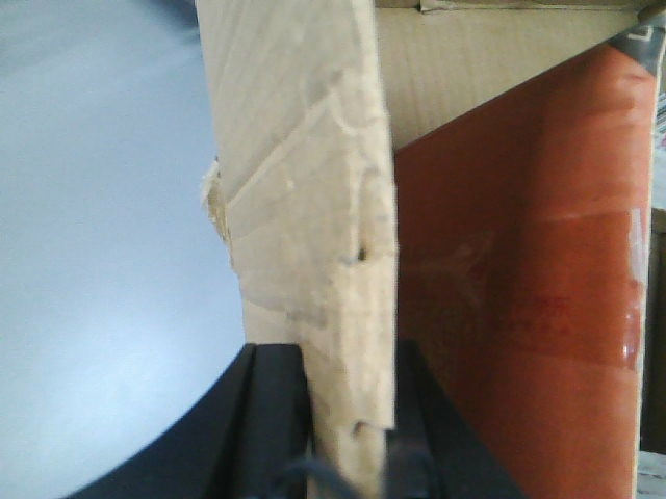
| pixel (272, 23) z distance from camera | 106 millimeters |
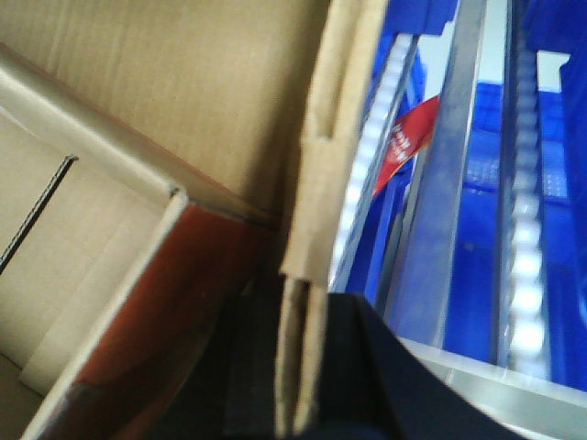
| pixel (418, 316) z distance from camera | 324 millimeters |
